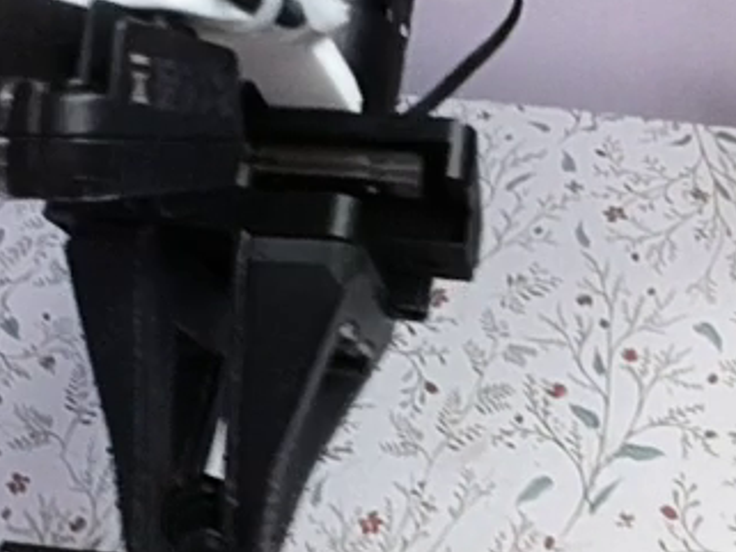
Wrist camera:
Judging by eye, the point at (539, 186) is 629 mm from the camera.
The range from the camera to the point at (418, 271) is 180 mm.
Measured in 3D, the distance from the point at (418, 271) to the point at (539, 186) is 472 mm.
The depth of the point at (643, 53) is 702 mm.
